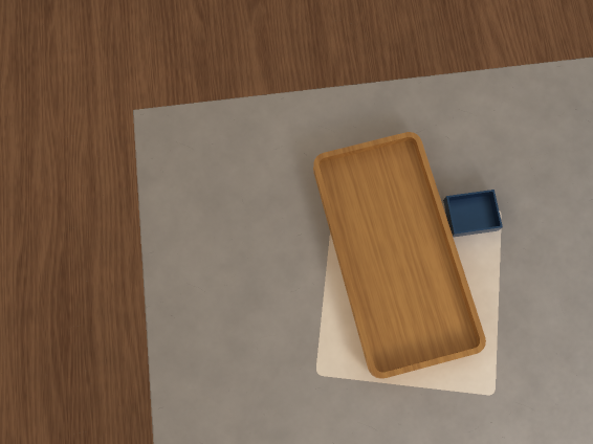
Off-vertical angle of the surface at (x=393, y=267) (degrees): 90°
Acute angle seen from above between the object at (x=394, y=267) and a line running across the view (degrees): 76°
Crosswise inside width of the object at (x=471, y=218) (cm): 5.8cm
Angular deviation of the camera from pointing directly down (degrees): 13°
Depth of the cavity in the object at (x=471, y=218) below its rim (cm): 2.4cm
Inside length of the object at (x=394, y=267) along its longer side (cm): 35.4cm
